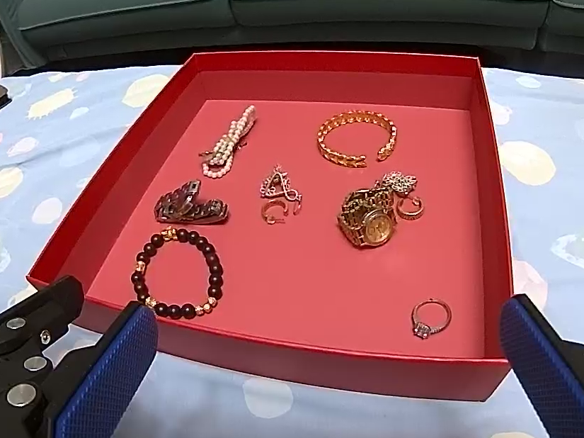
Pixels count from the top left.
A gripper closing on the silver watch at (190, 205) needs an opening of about 2.8cm.
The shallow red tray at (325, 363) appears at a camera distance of 16.8cm.
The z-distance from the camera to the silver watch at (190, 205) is 26.5cm.
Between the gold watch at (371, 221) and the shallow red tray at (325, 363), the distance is 9.5cm.
